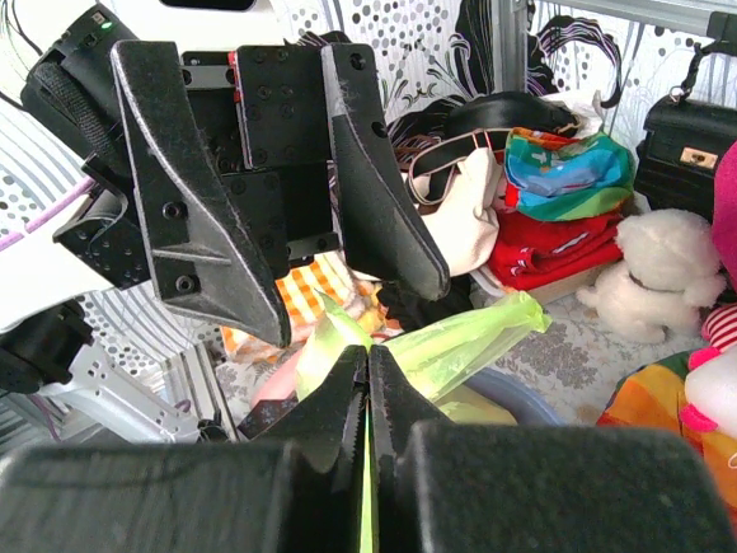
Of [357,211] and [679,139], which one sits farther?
[679,139]

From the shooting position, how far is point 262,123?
0.626 ft

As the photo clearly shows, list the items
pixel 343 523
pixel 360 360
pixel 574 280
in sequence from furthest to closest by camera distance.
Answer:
pixel 574 280
pixel 360 360
pixel 343 523

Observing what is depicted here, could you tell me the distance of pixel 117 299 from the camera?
0.851 meters

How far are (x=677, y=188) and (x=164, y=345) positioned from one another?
0.891 meters

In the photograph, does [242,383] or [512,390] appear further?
[242,383]

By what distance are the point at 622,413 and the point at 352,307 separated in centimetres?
44.4

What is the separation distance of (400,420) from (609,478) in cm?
5.7

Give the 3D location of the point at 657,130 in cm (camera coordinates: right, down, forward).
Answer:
(37.2, -18.8, 63.7)

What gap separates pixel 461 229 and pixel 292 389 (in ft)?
1.214

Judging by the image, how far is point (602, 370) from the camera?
73.3 cm

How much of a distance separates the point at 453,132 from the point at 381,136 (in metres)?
0.740

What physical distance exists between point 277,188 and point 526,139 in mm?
680

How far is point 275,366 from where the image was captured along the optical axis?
88.6cm

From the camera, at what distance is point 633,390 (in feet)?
2.081

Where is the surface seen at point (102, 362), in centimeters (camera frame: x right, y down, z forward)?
(-30.5, 9.9, 55.7)

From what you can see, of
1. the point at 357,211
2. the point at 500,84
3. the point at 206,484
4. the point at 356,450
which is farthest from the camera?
the point at 500,84

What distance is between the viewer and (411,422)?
0.280 ft

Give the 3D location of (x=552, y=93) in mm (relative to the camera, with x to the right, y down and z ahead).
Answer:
(328, -326, 888)

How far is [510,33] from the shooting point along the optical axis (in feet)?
2.897

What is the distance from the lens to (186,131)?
15.0 cm

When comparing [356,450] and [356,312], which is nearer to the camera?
[356,450]

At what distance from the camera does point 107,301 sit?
2.766 ft
